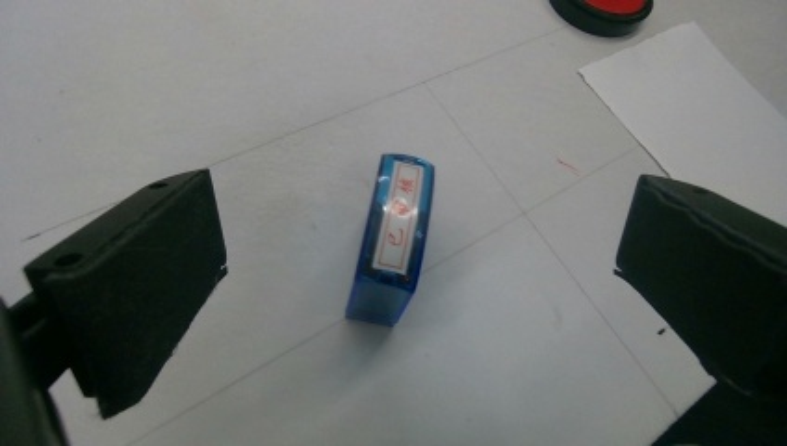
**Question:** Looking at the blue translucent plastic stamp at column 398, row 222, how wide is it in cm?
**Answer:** About 2 centimeters

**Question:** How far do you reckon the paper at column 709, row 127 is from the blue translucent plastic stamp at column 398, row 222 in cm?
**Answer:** About 23 centimeters

